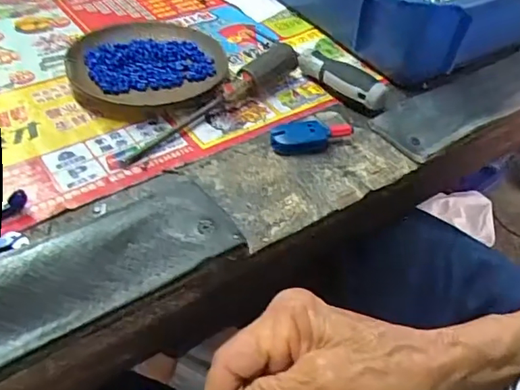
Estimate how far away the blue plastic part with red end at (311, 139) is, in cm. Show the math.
Edges: (270, 140), (352, 132)
Physical size across the view ≈ 5.7 cm
Size in pixels = √((352 − 270)² + (140 − 132)²) = 82 px
Focal length ≈ 530 px
Depth = focal length × physical size / size in pixels = 530 × 5.7 / 82 = 36.8 cm
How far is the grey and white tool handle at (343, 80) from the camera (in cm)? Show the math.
Edges: (299, 54), (385, 100)
Physical size across the view ≈ 7.4 cm
Size in pixels = √((385 − 299)² + (100 − 54)²) = 98 px
Depth = focal length × physical size / size in pixels = 530 × 7.4 / 98 = 40.0 cm
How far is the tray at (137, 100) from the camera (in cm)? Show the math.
Edges: (71, 90), (221, 45)
Physical size across the view ≈ 12.1 cm
Size in pixels = √((221 − 71)² + (90 − 45)²) = 157 px
Depth = focal length × physical size / size in pixels = 530 × 12.1 / 157 = 40.8 cm
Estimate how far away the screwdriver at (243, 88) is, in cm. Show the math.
Edges: (124, 167), (290, 45)
Physical size across the view ≈ 14.5 cm
Size in pixels = √((290 − 124)² + (167 − 45)²) = 206 px
Depth = focal length × physical size / size in pixels = 530 × 14.5 / 206 = 37.3 cm
